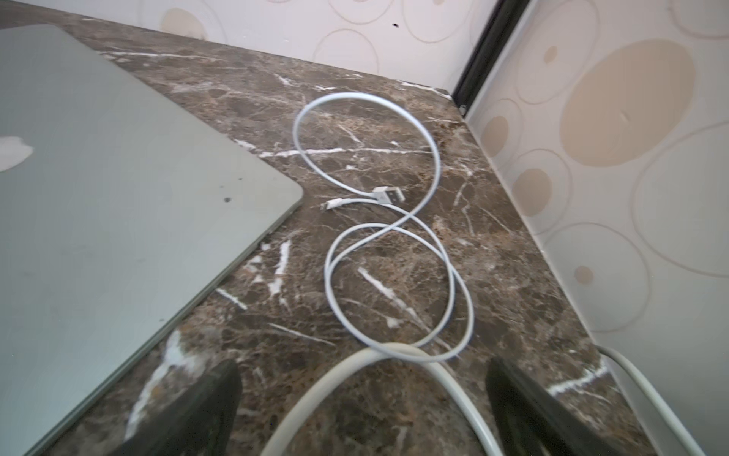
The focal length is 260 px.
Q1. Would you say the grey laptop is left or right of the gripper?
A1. left

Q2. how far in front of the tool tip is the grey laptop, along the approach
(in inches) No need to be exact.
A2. 3 inches

